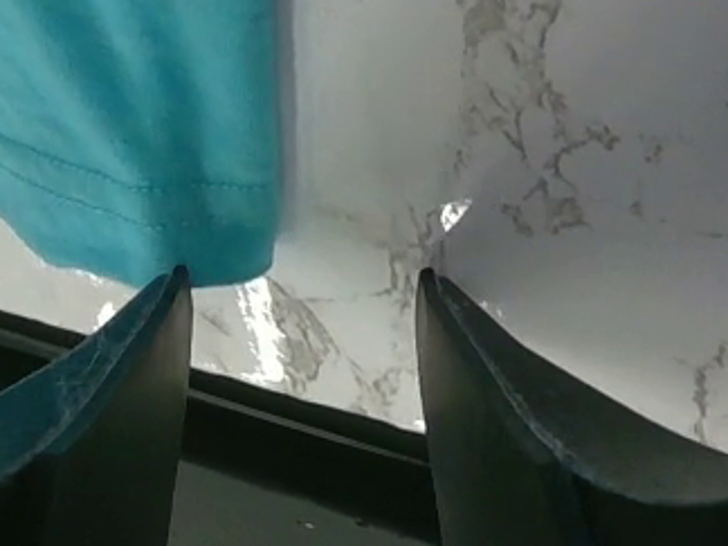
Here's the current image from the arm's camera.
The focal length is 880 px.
- the spot at 513,95 depth from viewpoint: 12.2cm
- the spot at 214,320 distance to camera: 18.6cm
- sensor-to-spot at 171,295 distance: 13.3cm
- the spot at 605,183 observed depth: 12.5cm
- the spot at 387,389 distance from viewpoint: 17.6cm
- viewer distance to the spot at 556,531: 7.0cm
